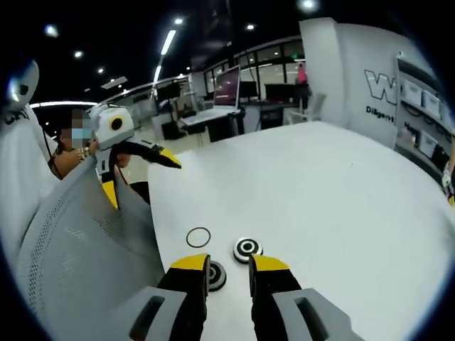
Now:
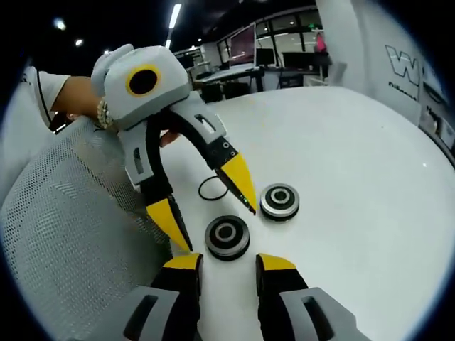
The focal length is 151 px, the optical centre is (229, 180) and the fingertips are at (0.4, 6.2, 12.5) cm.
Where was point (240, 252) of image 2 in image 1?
[219, 286]
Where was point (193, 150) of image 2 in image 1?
[180, 201]
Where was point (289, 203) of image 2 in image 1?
[254, 251]
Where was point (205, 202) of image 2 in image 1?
[192, 249]
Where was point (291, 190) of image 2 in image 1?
[256, 242]
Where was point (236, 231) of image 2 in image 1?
[216, 272]
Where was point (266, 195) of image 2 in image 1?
[237, 245]
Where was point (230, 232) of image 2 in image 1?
[212, 273]
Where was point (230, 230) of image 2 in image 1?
[212, 271]
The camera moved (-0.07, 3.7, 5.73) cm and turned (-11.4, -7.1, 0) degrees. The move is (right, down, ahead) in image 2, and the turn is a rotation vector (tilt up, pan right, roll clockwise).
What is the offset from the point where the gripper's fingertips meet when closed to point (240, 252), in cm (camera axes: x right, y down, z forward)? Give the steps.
Match in image 1: (219, 286)
Lens distortion: too large to triangulate
Estimated depth ≈ 12.3 cm
Right of the camera ≈ 1.0 cm
Down from the camera ≈ 6.4 cm
From the fingertips = (right, down, depth) - fingertips = (1.0, 6.4, 12.3) - (0.4, 6.2, 12.5) = (0.6, 0.2, -0.2) cm
Between the fingers? yes
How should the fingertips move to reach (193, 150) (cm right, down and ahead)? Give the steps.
Match in image 1: (180, 201)
Lens distortion: small
Corrected for the turn = (180, 201) rotated by (11.4, 7.1, 0) degrees = (200, 171)
Parallax in y = 171 - 150 = 21 px
Pixels from centre = 171 - 180 = -9 px
Depth = (focal length · move down - pixels from centre · move ahead) / parallax = (151 · 3.7 - (-9) · 5.73) / 21 = (558.7 - (-51.57)) / 21 = 610.27 / 21 = 29.1 cm
Right of the camera ≈ -7.3 cm
Down from the camera ≈ -5.9 cm
From the fingertips = (right, down, depth) - fingertips = (-7.3, -5.9, 29.1) - (0.4, 6.2, 12.5) = (-7.7, -12.1, 16.6) cm
Between the fingers? no
